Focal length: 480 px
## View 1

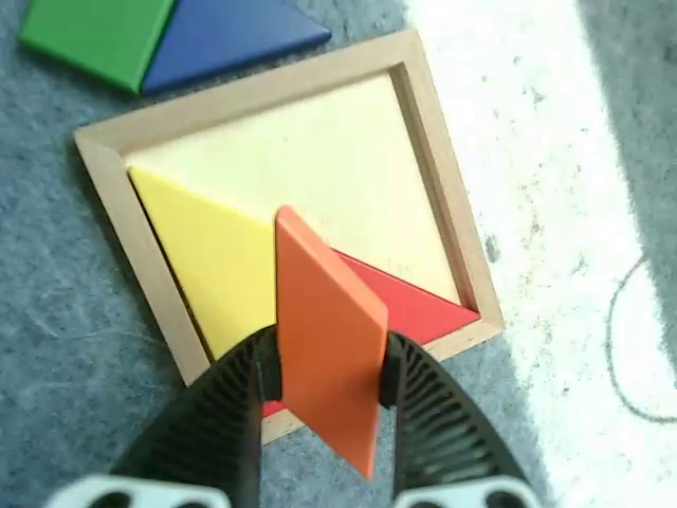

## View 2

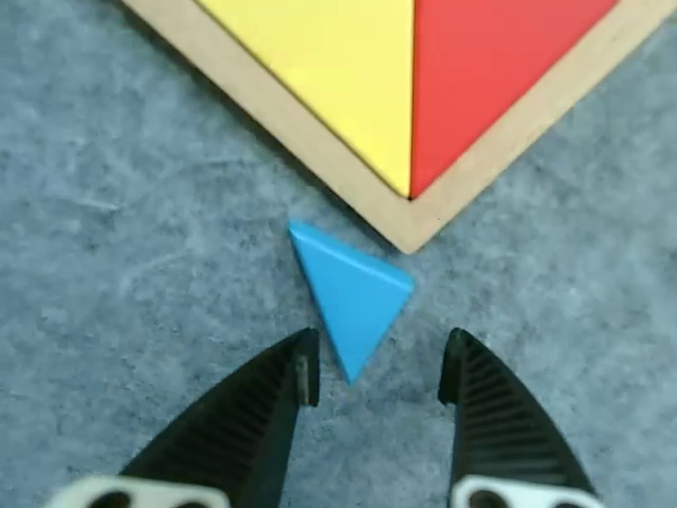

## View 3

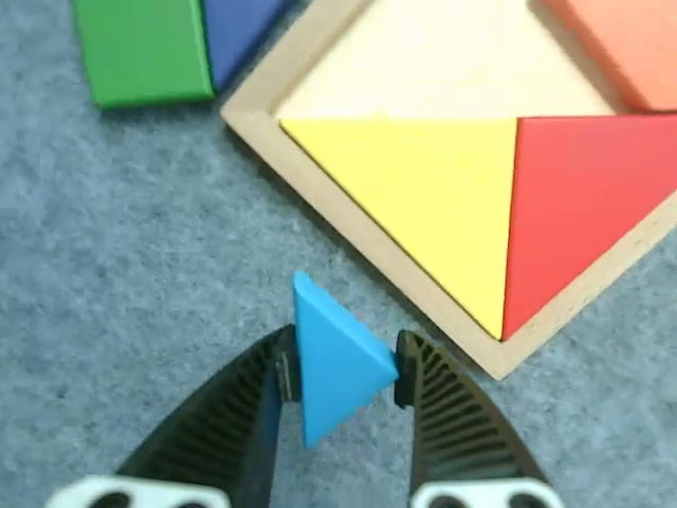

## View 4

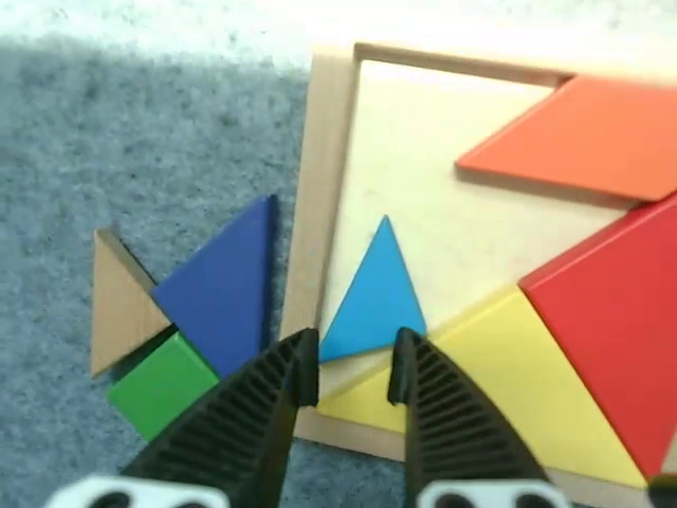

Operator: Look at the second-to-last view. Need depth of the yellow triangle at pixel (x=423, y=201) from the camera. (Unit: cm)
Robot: about 14.1cm
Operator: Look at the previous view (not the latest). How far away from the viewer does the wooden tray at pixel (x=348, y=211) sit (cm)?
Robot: about 14.3cm
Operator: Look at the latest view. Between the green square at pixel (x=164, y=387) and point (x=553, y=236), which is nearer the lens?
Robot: point (x=553, y=236)
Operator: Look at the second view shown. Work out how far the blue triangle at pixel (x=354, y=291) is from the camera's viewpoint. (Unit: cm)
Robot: about 11.9cm
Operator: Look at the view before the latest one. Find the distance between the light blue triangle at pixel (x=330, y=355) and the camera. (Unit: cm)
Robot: about 11.4cm
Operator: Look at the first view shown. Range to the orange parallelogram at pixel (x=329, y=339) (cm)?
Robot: about 11.1cm
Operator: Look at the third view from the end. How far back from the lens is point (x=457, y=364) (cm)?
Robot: about 11.1cm
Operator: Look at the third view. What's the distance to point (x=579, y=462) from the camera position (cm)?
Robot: about 17.0cm
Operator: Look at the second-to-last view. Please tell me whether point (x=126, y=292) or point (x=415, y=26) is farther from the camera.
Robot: point (x=126, y=292)
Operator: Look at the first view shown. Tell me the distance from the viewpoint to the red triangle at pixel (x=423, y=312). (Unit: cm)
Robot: about 18.2cm
